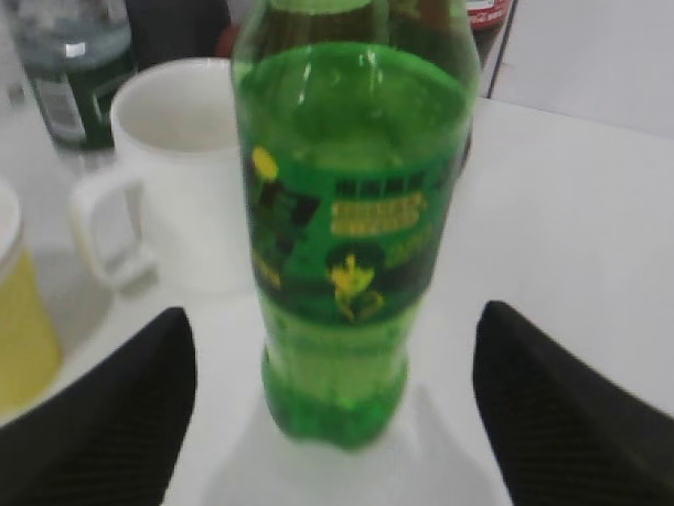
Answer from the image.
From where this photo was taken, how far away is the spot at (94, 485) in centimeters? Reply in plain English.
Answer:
Approximately 7.6 cm.
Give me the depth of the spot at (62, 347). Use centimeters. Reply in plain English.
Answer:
Maybe 21.4 cm.
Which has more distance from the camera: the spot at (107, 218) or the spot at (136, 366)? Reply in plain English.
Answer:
Farther: the spot at (107, 218)
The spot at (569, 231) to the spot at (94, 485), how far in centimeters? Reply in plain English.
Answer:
About 24.3 cm.
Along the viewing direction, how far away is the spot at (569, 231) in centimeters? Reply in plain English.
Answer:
Looks like 26.5 cm.
